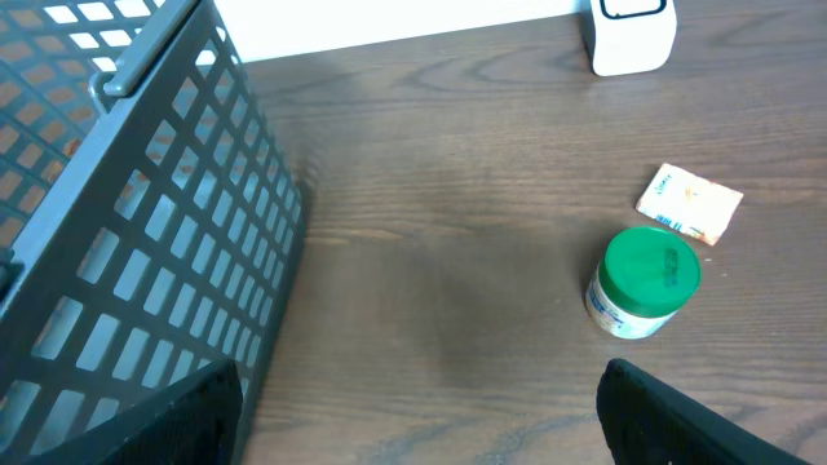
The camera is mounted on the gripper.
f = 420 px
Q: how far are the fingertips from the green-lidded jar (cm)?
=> 26.6 centimetres
